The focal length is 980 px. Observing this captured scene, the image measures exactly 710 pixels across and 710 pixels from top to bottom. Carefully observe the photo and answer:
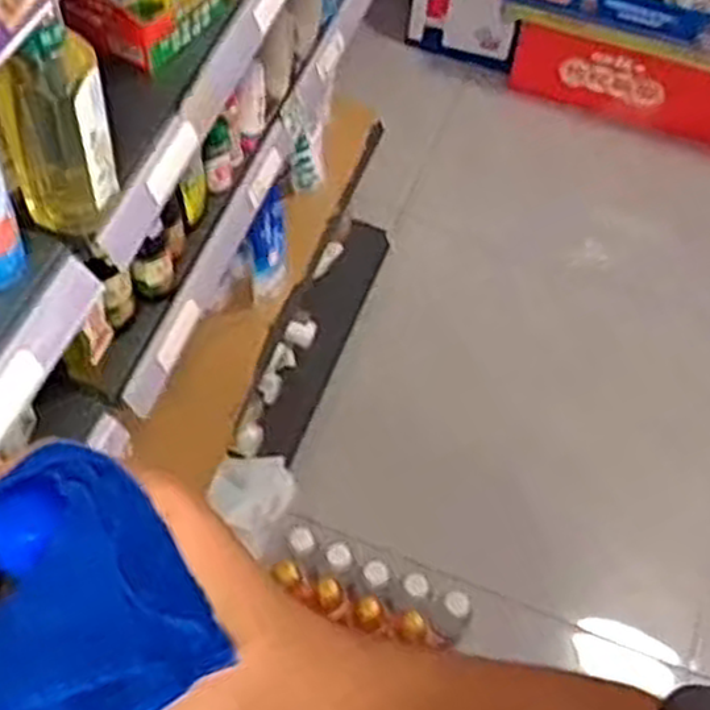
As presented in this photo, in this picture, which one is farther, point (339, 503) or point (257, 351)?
point (339, 503)

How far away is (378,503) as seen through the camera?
88.78 inches

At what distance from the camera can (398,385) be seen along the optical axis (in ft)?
7.266

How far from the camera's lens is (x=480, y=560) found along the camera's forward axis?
218.4 cm

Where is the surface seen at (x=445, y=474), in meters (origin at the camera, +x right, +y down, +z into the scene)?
(0.202, 0.267, 2.205)

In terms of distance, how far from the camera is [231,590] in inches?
13.28

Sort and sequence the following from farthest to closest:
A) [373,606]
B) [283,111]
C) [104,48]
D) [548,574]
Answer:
[548,574], [373,606], [283,111], [104,48]

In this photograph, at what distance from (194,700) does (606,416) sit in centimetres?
169.8

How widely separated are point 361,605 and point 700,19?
1.414 m

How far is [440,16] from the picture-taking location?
2.336 metres

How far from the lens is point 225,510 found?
1.508 m

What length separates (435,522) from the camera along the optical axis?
2225 millimetres

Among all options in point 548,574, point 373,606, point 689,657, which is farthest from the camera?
point 548,574

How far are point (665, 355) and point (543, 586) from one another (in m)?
0.613

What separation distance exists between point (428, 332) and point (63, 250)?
4.548 feet

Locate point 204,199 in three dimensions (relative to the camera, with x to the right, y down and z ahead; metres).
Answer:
(-0.186, -0.192, 1.202)

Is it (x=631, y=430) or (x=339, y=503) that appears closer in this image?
(x=631, y=430)

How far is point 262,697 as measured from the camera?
1.094ft

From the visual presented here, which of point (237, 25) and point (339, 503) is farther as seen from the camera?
point (339, 503)

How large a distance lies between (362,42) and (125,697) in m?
2.317

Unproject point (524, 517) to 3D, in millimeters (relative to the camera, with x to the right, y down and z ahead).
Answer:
(359, 343, 2103)

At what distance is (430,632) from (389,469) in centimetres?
76.3
